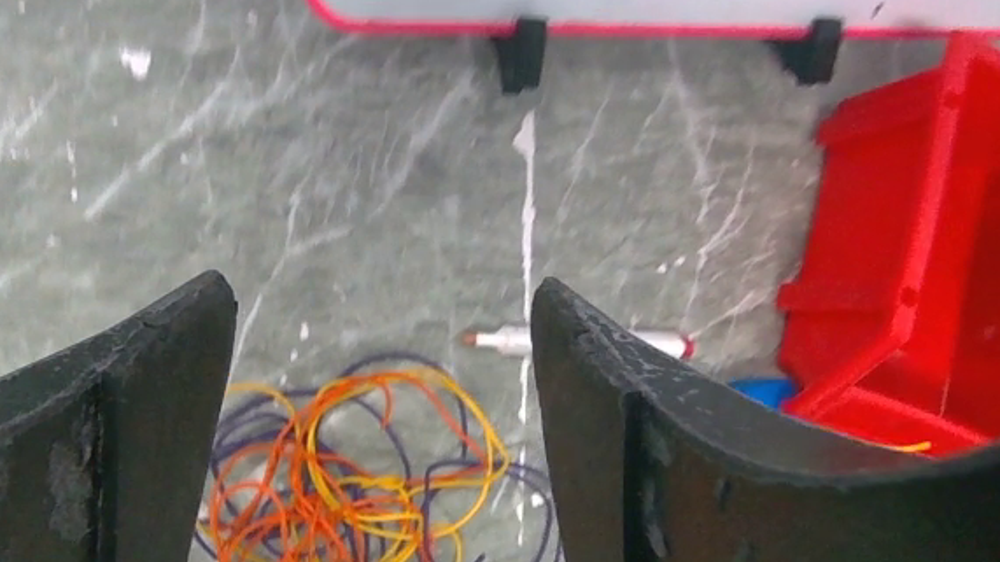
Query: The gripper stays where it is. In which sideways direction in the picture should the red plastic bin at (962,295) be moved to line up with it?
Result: left
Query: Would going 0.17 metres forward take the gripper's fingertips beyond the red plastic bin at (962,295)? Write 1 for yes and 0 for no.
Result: 1
